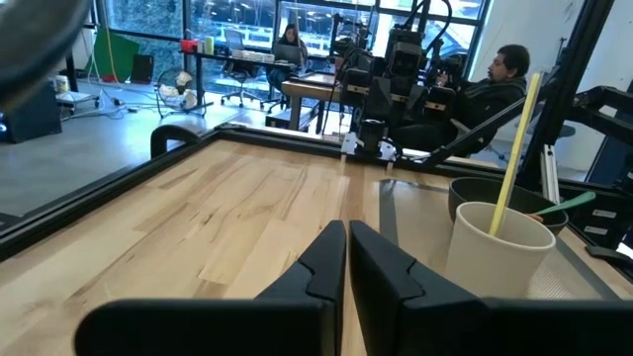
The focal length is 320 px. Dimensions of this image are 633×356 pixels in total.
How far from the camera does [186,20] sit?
159.46 inches

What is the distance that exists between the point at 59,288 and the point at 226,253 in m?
0.161

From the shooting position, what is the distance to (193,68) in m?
4.238

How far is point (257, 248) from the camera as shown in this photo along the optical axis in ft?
1.322

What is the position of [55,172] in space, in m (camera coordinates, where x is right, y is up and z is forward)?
(-1.971, 0.062, 2.372)

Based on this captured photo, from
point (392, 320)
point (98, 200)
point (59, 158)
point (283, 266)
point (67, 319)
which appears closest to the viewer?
point (392, 320)

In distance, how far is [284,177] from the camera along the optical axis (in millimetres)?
627

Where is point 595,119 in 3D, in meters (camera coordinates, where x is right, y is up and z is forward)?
(0.566, 0.126, 0.647)

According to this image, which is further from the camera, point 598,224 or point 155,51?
point 155,51

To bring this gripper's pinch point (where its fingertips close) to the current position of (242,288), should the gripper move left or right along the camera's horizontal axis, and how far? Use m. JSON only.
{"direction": "left", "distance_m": 0.090}

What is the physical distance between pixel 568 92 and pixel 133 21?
5.024 meters

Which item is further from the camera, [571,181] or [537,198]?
[571,181]

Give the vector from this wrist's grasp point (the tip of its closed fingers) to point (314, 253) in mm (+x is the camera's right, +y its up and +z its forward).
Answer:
(-11, 1, -31)

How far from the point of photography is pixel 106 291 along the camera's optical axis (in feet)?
1.006

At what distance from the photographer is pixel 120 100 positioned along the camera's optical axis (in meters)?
4.189

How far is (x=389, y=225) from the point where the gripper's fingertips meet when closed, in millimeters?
406

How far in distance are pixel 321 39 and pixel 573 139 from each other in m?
3.131

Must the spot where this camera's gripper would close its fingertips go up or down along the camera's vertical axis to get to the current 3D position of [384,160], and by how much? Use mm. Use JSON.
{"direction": "up", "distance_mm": 66}

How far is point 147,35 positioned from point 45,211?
4731mm

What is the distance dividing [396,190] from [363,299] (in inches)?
22.54

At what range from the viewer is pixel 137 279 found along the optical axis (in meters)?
0.328

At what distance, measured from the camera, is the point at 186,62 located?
4174 millimetres

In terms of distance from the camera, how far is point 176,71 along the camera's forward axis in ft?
13.902

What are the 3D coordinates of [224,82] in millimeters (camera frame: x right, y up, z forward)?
(-1262, 1306, 4245)

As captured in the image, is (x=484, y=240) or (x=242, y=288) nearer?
(x=484, y=240)

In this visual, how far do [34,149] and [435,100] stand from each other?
339.3 cm

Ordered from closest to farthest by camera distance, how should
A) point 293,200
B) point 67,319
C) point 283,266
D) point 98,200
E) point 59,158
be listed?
point 67,319 → point 283,266 → point 98,200 → point 293,200 → point 59,158
